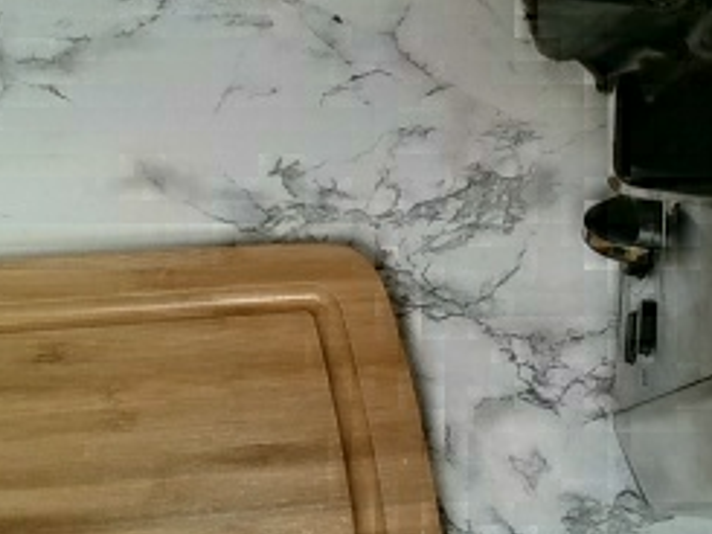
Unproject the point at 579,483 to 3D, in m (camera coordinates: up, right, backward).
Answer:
(-0.073, 0.075, -0.297)

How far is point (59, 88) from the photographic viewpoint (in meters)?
0.34

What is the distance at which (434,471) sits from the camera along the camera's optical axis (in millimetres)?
301

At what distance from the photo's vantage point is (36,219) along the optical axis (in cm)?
32.9

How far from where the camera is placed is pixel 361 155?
0.33 m

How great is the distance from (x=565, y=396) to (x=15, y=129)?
0.22 metres

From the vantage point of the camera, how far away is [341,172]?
329 millimetres

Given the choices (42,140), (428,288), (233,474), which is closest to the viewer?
(233,474)

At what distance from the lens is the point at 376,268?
320mm

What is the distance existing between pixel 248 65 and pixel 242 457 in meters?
0.14

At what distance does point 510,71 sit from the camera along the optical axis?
13.24 inches

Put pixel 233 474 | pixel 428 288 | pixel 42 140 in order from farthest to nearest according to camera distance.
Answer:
1. pixel 42 140
2. pixel 428 288
3. pixel 233 474

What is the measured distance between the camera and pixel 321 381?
29.2 cm

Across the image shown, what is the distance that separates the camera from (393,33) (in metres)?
0.34

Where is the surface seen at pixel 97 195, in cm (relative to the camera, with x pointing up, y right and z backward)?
(2.5, -9.0, -33.1)

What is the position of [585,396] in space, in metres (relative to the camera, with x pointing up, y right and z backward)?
(-0.045, 0.079, -0.304)

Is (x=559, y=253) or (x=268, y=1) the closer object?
(x=559, y=253)

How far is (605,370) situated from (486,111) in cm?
10.6

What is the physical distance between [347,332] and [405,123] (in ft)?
0.28

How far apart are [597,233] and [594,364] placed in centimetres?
6.9

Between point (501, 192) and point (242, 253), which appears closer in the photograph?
point (242, 253)
